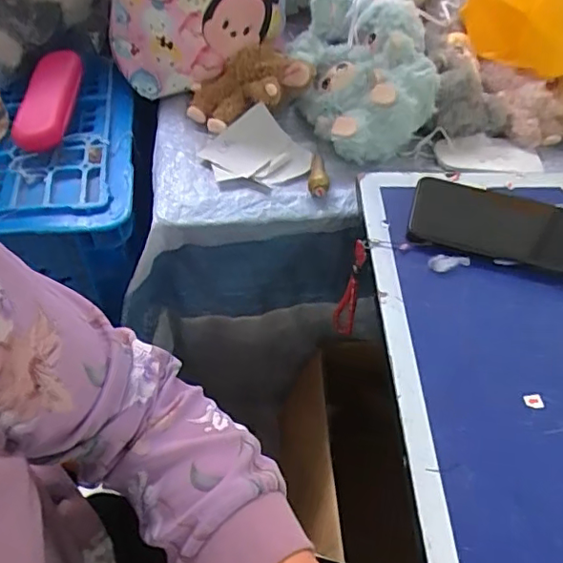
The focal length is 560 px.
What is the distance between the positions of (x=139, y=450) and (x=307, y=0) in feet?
1.914

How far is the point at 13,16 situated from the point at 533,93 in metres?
0.567

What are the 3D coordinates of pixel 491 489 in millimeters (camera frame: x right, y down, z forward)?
(141, 139, 378)

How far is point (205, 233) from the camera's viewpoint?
55.1 centimetres

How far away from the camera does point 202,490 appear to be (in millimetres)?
335

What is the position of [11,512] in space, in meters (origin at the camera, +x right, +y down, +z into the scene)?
(-0.125, 0.107, 0.261)

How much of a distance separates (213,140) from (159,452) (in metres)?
0.348

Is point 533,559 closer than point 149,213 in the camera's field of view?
Yes

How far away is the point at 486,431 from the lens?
401 mm

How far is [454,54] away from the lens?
61.0 cm

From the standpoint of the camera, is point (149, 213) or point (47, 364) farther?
point (149, 213)

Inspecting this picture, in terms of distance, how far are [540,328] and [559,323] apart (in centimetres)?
1.8

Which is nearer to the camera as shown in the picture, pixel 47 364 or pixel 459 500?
pixel 47 364

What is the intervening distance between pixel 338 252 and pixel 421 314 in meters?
0.136

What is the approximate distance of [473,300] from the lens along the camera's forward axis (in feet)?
1.532

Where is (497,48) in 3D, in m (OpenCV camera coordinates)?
(0.257, -0.278, 0.671)

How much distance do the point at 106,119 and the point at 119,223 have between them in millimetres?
154

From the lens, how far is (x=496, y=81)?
63.3 cm

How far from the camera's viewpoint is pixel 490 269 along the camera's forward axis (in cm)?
48.3

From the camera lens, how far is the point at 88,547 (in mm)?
389

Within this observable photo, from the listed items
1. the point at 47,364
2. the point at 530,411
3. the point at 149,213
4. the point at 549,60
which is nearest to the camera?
the point at 47,364

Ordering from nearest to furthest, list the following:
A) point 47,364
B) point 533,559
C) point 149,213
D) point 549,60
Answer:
point 47,364 → point 533,559 → point 149,213 → point 549,60

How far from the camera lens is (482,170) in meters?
0.577
